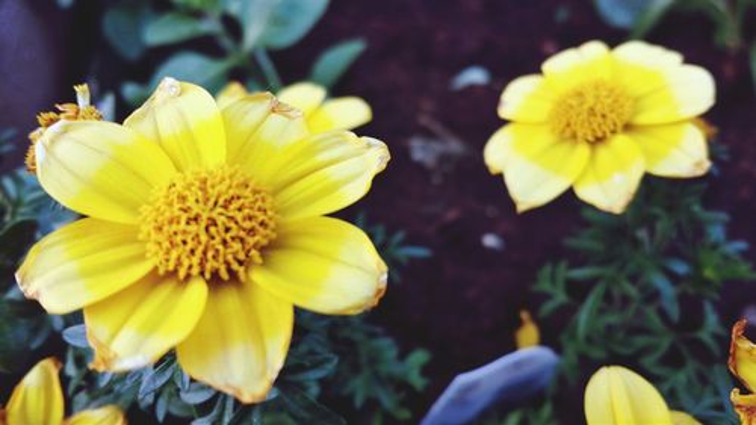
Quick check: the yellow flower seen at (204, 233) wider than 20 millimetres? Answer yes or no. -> Yes.
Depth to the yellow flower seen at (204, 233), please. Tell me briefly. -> Looks like 168 millimetres.
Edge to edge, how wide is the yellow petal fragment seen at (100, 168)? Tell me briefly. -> About 12 millimetres.
